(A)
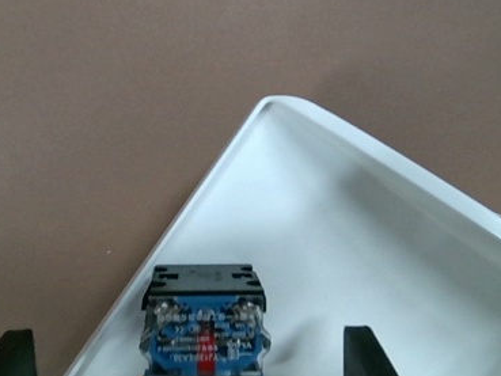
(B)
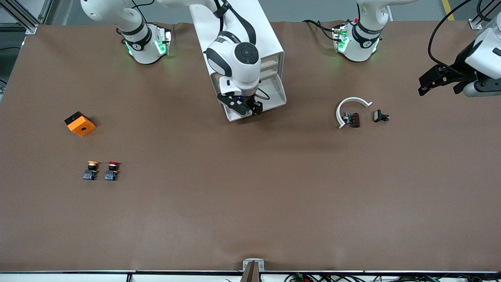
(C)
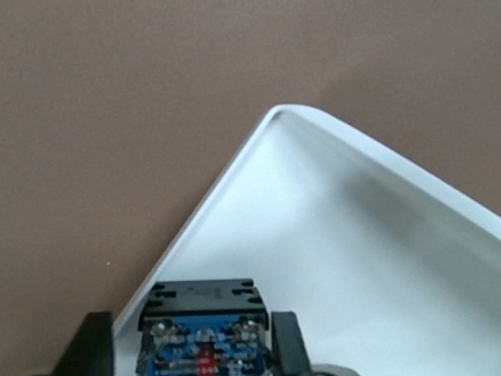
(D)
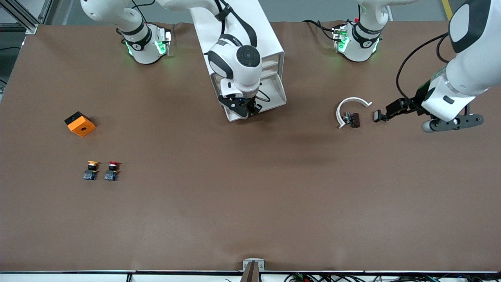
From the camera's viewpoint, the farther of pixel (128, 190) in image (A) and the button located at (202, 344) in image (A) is pixel (128, 190) in image (A).
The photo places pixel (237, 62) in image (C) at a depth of 23 centimeters.
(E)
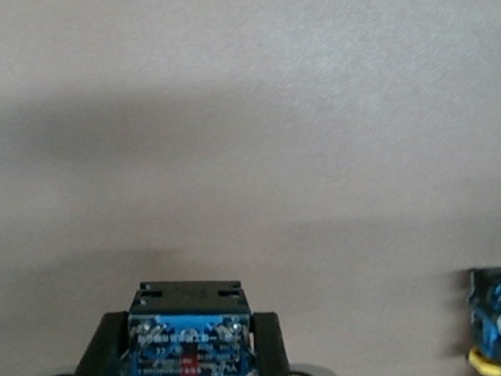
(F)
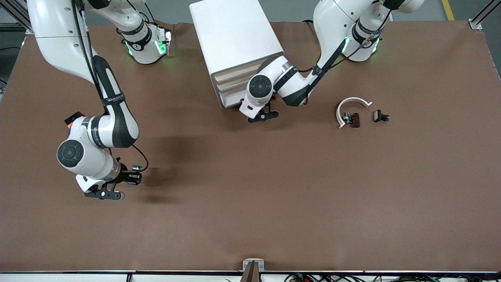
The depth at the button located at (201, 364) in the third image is 14 centimeters.
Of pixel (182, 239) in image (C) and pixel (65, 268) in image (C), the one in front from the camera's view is pixel (182, 239) in image (C).
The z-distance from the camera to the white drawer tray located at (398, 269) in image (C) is 18 centimeters.
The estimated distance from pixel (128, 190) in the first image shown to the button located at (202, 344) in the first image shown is 12 centimeters.
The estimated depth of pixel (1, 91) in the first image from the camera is 23 centimeters.
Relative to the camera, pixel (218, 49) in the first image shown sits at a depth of 24 centimeters.
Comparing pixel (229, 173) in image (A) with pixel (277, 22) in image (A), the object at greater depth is pixel (277, 22) in image (A).
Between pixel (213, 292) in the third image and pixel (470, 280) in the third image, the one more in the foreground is pixel (213, 292) in the third image.
